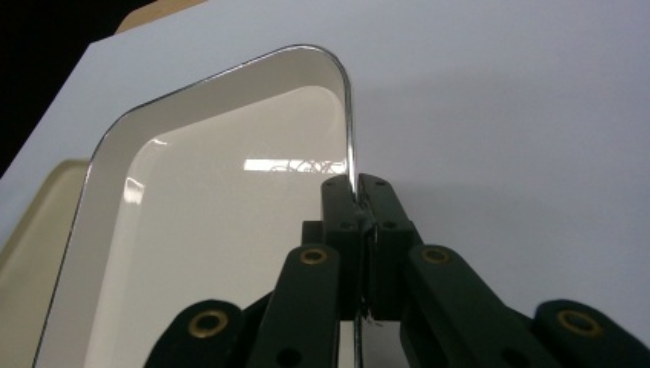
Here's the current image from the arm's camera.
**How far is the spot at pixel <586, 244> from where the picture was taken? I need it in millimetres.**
129 mm.

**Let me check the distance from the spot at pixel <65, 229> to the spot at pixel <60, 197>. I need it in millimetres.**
60 mm.

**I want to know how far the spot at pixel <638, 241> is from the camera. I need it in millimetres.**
122 mm.

